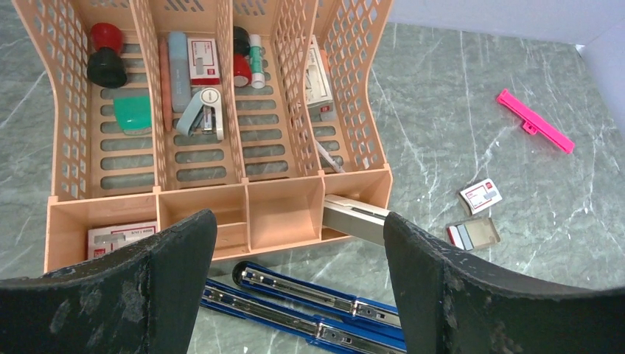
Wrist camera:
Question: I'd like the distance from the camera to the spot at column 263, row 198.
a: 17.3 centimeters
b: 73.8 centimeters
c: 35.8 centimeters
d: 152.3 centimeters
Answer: c

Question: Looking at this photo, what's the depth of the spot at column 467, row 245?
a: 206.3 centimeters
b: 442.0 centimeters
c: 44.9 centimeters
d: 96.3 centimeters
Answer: c

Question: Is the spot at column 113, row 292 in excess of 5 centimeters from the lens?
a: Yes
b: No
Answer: a

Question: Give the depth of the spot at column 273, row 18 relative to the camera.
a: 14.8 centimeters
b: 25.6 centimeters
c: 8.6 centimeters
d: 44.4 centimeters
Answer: d

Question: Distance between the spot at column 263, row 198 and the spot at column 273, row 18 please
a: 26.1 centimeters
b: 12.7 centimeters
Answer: a

